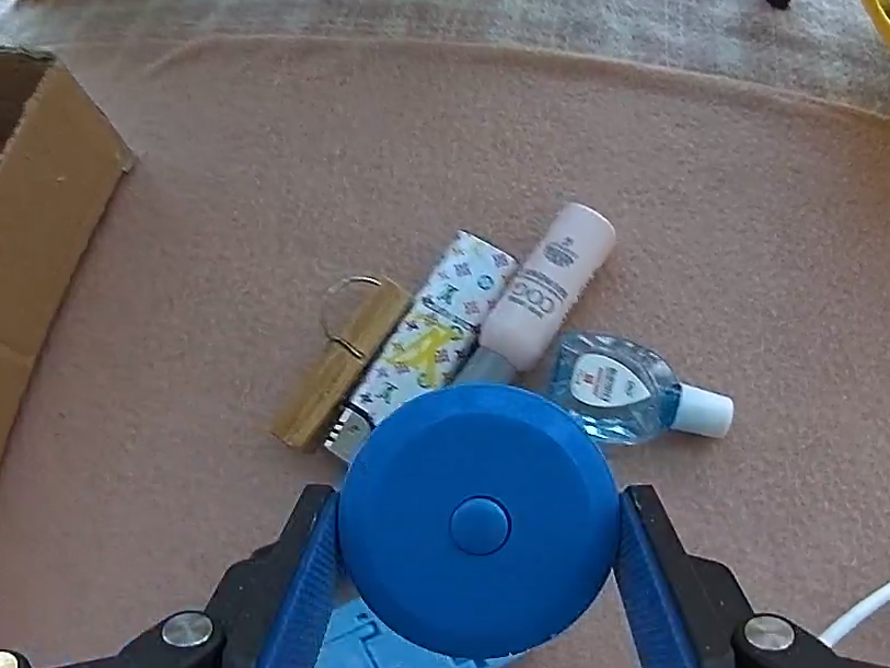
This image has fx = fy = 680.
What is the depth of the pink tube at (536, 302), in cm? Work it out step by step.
Actual size: about 2.0 cm
Endpoints: (508, 284), (564, 321)
Size in pixels = sqrt((564 - 508)^2 + (321 - 284)^2) = 67 px
Distance from the camera = focal length * actual size / size in pixels = 680 * 2.0 / 67 = 20.3 cm
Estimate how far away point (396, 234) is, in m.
0.23
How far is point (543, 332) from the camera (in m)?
0.20
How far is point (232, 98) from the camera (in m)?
0.27
